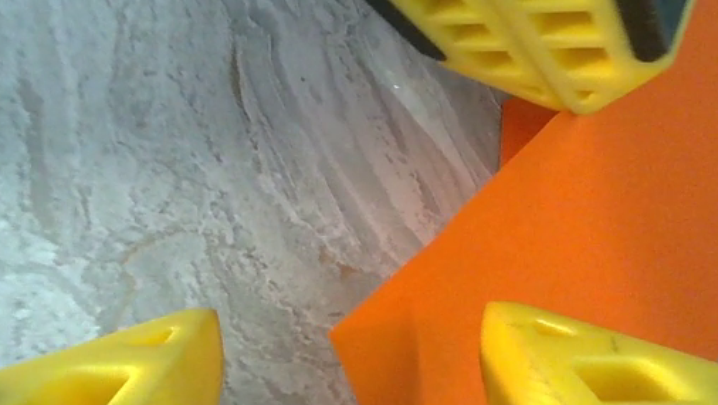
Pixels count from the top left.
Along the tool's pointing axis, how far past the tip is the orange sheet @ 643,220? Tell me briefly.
Roughly 4.0 cm ahead of the tips.
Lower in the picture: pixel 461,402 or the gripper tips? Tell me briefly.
In the picture, pixel 461,402 appears lower than the gripper tips.
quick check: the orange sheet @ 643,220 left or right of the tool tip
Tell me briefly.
Right for the orange sheet @ 643,220.
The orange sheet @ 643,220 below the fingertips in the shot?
No.
